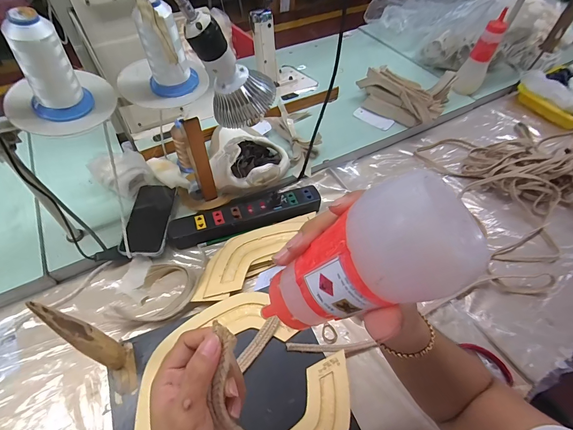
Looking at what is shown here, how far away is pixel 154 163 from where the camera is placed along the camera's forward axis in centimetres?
66.3

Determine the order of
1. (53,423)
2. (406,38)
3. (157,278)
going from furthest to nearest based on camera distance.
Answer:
(406,38) → (157,278) → (53,423)

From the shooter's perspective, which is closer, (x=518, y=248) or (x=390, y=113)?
(x=518, y=248)

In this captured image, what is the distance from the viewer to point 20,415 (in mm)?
416

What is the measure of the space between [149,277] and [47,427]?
9.39 inches

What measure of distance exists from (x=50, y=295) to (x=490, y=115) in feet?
3.649

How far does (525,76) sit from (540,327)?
0.744 meters

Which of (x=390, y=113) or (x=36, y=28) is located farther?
(x=390, y=113)

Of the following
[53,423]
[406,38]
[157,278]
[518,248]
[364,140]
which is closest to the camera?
[53,423]

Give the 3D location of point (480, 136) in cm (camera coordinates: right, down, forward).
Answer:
(50.6, -20.4, 81.7)

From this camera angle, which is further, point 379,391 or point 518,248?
point 518,248

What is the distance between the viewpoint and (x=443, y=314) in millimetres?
523

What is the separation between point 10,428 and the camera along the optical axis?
15.97 inches

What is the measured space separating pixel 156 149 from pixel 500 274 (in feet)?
2.449

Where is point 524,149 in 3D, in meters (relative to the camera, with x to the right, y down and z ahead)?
(0.549, -0.152, 0.723)

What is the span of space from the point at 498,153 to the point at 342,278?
0.796 m

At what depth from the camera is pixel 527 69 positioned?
91.0cm

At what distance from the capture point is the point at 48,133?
0.383 meters

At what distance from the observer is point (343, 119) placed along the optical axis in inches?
31.96

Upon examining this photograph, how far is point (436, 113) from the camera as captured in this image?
754 millimetres

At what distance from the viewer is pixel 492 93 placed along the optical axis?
94.0cm

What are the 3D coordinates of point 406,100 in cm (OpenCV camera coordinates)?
(28.9, -27.6, 75.5)

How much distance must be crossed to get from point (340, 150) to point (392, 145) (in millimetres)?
144
